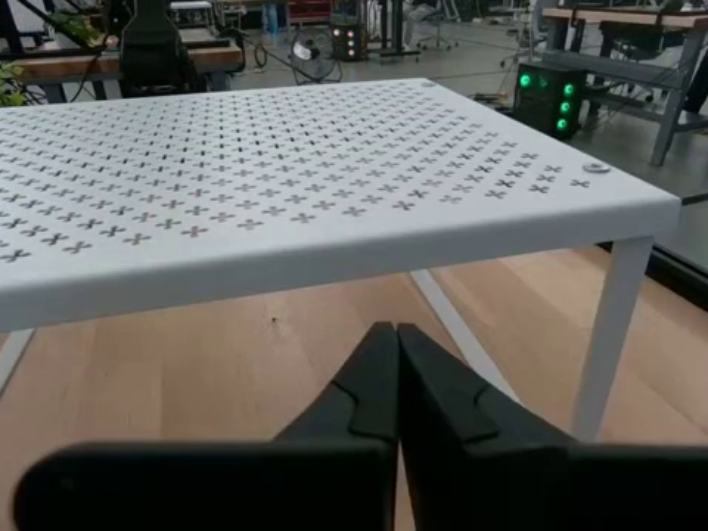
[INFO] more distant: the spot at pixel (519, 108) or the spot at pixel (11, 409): spot at pixel (519, 108)
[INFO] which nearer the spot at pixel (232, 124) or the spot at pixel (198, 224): spot at pixel (198, 224)
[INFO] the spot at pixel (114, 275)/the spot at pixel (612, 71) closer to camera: spot at pixel (114, 275)
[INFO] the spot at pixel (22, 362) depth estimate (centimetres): 31.8
